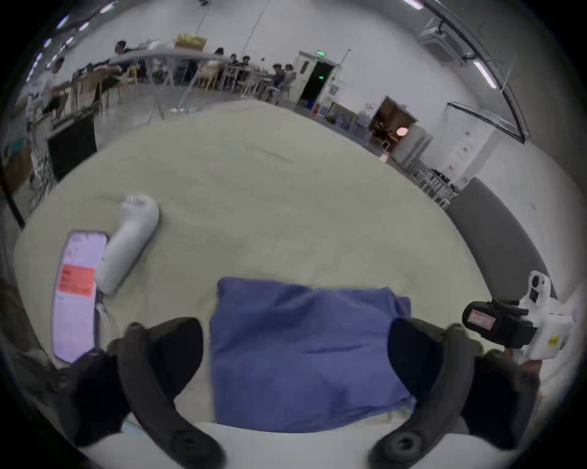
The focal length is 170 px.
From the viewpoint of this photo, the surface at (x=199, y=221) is 21.9 centimetres away.
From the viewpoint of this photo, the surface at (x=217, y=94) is 295.0 centimetres away.
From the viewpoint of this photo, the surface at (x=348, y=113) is 503.8 centimetres away.
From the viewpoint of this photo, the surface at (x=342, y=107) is 494.0 centimetres away.
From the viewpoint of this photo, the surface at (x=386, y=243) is 37.7 centimetres away.
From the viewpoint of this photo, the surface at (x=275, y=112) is 83.3 centimetres away.
